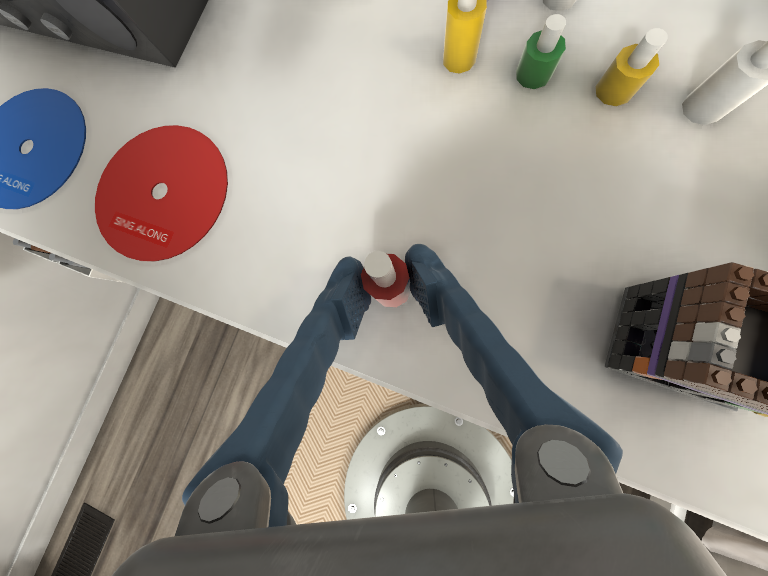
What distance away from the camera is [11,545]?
3.162ft

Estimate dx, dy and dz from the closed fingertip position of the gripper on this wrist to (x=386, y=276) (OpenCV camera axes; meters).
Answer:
(-0.001, 0.002, -0.042)

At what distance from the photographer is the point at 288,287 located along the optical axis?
0.22 metres

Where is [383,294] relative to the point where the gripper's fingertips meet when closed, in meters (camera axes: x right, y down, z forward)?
(-0.002, 0.011, -0.020)

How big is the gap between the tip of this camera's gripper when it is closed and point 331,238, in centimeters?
7.0

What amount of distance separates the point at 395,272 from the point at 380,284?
0.01 meters

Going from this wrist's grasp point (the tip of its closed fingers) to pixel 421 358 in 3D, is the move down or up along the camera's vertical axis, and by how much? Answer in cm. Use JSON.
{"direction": "down", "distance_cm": 5.5}

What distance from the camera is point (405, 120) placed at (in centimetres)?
23.2

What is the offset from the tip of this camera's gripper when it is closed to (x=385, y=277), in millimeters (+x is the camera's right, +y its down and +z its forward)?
(-1, 2, -42)

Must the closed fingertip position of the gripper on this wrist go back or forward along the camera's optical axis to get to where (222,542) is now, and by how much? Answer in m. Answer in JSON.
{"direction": "back", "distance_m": 0.123}

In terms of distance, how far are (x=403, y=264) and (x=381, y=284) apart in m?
0.02

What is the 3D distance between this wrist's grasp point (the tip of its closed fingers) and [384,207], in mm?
70

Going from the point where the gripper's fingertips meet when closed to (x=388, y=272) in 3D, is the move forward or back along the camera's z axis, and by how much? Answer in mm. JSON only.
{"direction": "back", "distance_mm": 45}

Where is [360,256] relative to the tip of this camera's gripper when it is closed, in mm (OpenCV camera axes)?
(-19, -16, 43)

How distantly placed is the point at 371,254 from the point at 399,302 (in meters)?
0.06

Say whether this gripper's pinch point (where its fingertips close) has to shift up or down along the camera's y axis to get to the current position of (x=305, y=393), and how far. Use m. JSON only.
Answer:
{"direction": "down", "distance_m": 0.046}

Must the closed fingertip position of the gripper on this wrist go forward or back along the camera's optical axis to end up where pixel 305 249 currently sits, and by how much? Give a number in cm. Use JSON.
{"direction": "forward", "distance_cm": 4.9}

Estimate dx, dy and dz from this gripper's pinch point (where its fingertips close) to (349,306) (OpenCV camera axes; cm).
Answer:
(-1.9, 1.6, -2.9)

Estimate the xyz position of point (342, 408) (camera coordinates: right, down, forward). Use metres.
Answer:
(-0.141, 0.409, 1.017)

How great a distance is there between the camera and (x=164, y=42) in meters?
0.25
